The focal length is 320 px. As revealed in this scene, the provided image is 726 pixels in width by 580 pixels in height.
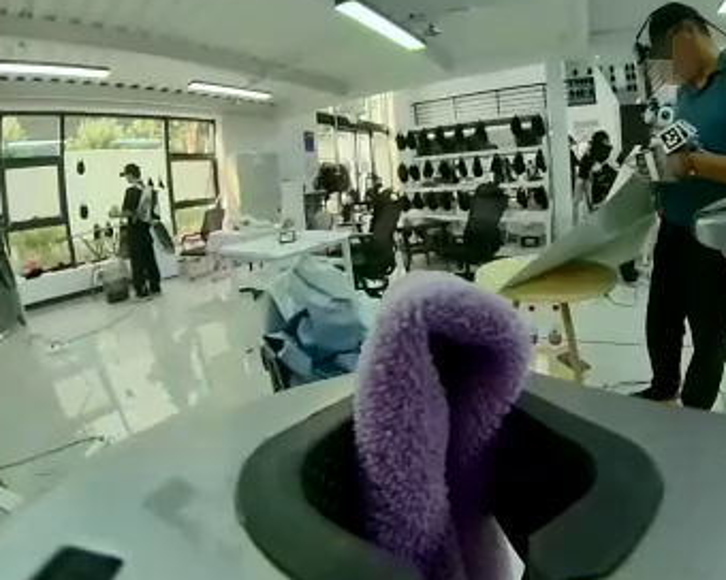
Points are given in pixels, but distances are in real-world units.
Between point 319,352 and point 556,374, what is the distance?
38.50 inches

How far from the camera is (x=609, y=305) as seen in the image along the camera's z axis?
213.6 centimetres

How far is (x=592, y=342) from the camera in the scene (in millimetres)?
1815

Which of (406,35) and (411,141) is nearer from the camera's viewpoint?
(406,35)

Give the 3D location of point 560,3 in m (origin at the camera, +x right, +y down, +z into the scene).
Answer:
(1.781, -2.660, 1.859)

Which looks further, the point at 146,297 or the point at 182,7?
the point at 146,297

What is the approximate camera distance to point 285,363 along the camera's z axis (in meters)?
1.064

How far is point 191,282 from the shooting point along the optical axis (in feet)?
14.478

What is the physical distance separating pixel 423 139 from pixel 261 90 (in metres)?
2.321

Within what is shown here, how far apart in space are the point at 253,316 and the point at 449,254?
6.514 feet

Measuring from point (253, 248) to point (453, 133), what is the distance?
2.794m

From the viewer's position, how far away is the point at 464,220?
356.4 cm

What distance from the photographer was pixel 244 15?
232.4 centimetres

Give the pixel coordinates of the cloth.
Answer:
(434, 410)

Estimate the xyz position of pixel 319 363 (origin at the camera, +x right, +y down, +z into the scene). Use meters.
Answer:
(-0.156, 0.261, 1.183)

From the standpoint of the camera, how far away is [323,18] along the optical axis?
2459 mm

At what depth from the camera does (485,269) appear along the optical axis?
53.40 inches

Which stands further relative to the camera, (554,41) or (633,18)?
(554,41)
